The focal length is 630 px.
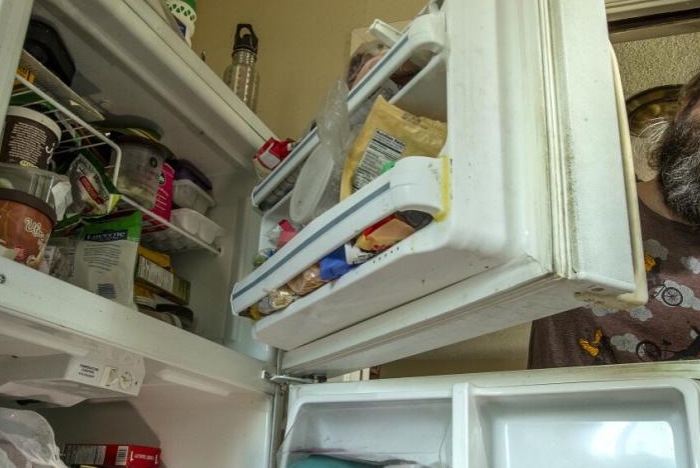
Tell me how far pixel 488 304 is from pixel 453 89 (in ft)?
0.79

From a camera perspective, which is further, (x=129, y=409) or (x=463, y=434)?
(x=129, y=409)

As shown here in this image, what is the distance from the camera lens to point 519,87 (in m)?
0.71

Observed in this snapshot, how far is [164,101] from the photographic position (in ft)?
3.69

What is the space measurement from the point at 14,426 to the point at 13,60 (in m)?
0.47

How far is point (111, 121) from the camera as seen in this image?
1154 millimetres

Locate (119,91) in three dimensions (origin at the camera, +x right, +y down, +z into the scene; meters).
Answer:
(-0.40, -0.24, 1.12)

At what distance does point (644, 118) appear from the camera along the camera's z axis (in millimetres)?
2134

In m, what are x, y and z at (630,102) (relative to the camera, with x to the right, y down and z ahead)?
(0.94, -0.44, 2.14)

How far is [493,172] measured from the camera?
0.66 metres

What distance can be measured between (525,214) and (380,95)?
0.98 ft

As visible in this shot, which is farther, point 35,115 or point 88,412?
point 88,412

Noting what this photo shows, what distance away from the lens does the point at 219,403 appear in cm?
118

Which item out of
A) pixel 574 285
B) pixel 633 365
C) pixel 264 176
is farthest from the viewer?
pixel 264 176

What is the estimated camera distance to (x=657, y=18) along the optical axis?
1551mm

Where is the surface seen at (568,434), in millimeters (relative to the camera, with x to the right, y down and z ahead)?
(310, 285, 875)

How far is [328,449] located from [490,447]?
0.30 m

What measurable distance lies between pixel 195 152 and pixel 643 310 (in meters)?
0.96

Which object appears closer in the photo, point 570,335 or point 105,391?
point 105,391

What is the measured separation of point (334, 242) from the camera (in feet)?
2.46

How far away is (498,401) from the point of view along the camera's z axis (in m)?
0.92

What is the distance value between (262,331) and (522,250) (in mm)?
482

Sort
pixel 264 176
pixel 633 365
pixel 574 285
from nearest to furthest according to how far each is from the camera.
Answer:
pixel 574 285, pixel 633 365, pixel 264 176
